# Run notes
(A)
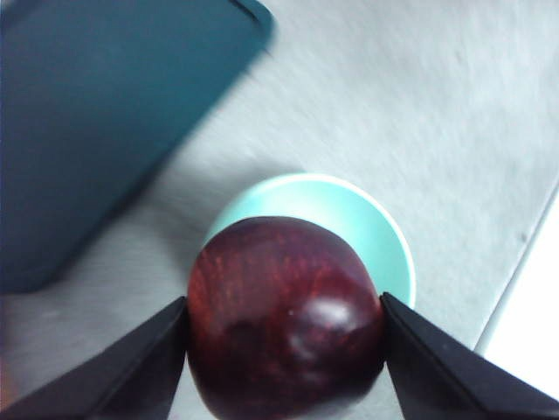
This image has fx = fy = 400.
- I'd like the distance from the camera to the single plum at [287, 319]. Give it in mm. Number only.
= 102
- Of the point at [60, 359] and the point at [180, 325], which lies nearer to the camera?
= point at [180, 325]
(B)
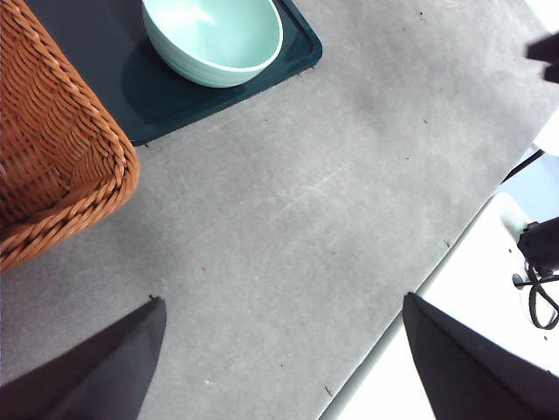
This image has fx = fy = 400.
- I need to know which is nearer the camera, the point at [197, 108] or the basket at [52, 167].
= basket at [52, 167]
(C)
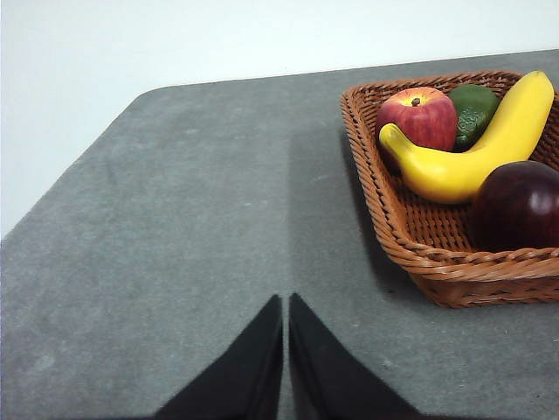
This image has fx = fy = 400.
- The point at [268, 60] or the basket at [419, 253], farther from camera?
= point at [268, 60]
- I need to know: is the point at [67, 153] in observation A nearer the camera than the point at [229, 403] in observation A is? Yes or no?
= No.
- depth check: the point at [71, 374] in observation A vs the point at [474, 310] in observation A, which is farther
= point at [474, 310] in observation A
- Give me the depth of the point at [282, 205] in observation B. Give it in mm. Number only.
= 363
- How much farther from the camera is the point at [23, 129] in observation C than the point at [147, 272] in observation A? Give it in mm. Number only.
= 481
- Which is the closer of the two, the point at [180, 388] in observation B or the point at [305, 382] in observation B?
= point at [180, 388] in observation B
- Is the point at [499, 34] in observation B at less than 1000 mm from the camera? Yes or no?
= Yes.
